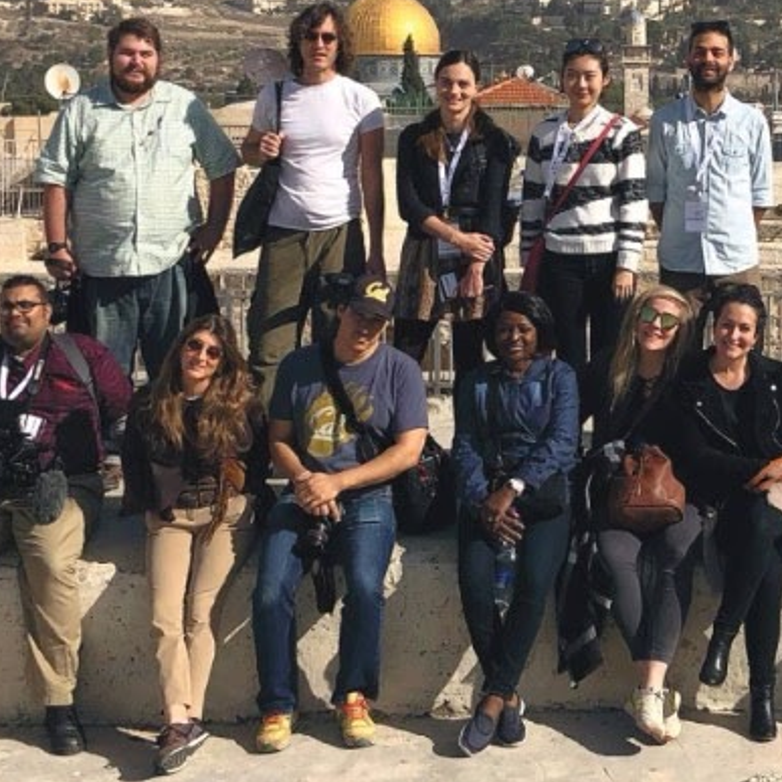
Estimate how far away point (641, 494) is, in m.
5.527
